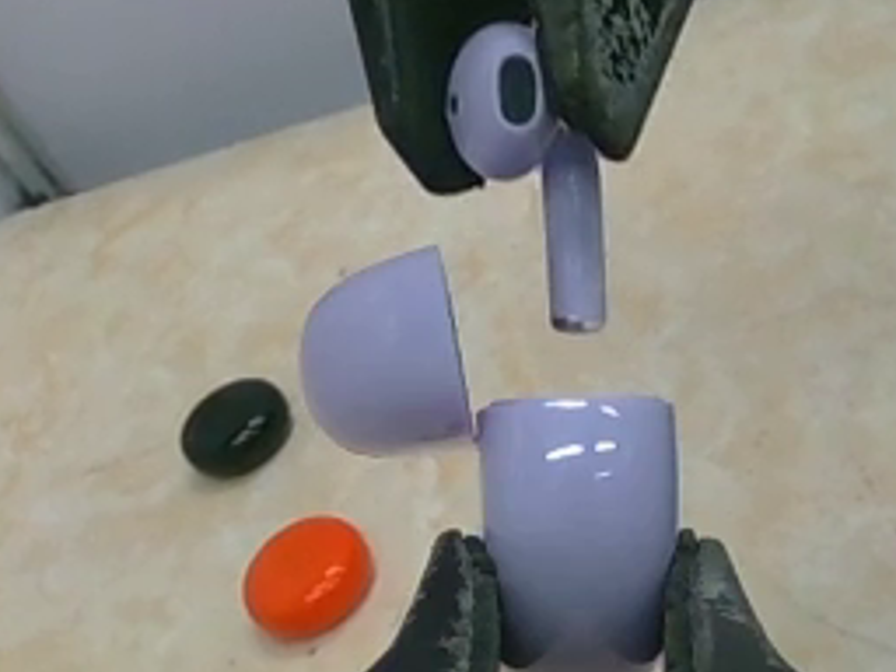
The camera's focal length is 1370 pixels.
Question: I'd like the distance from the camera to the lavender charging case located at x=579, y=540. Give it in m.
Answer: The estimated depth of the lavender charging case located at x=579, y=540 from the camera is 0.130 m.

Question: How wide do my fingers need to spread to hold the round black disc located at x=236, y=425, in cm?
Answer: Side to side, the width of the round black disc located at x=236, y=425 is about 4.7 cm.

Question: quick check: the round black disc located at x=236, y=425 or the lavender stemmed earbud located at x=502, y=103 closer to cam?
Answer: The nearer to the camera, of the round black disc located at x=236, y=425 and the lavender stemmed earbud located at x=502, y=103, is the lavender stemmed earbud.

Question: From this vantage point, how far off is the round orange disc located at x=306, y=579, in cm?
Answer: From where the picture was taken, the round orange disc located at x=306, y=579 is about 48.8 cm away.

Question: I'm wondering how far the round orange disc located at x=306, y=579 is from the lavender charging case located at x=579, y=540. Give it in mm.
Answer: The lavender charging case located at x=579, y=540 and the round orange disc located at x=306, y=579 sit about 375 mm from each other.

